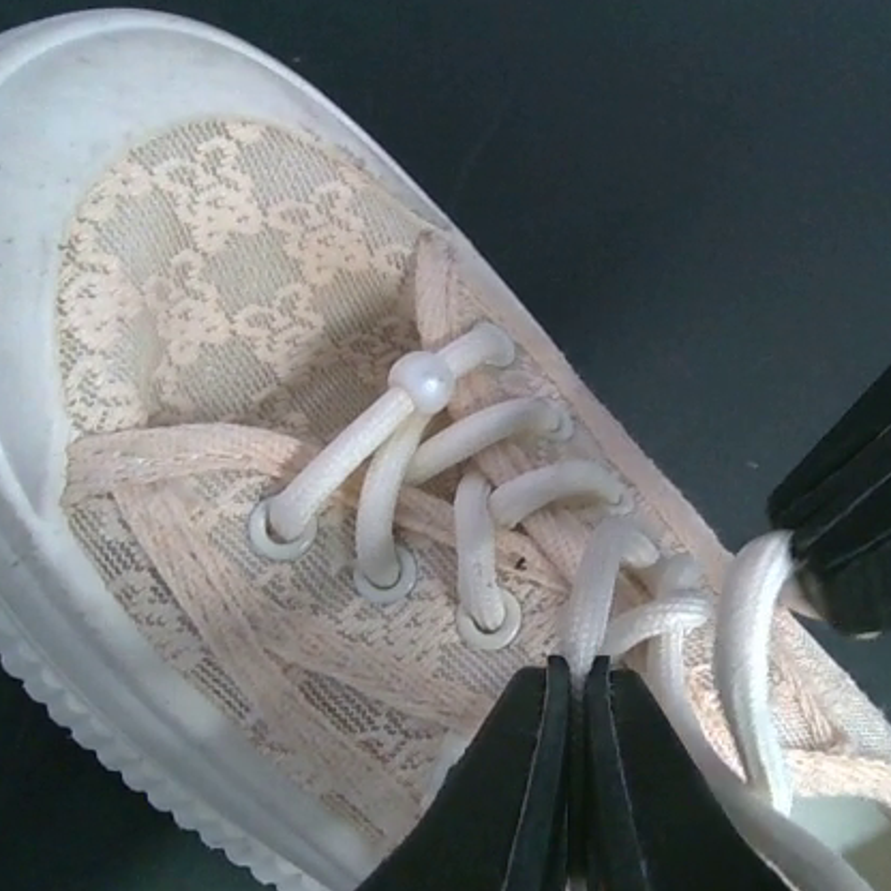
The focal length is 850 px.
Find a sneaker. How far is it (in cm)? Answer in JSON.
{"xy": [260, 480], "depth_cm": 11.7}
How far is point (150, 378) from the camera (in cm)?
12.0
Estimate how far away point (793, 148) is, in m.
0.290
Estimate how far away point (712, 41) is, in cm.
28.5
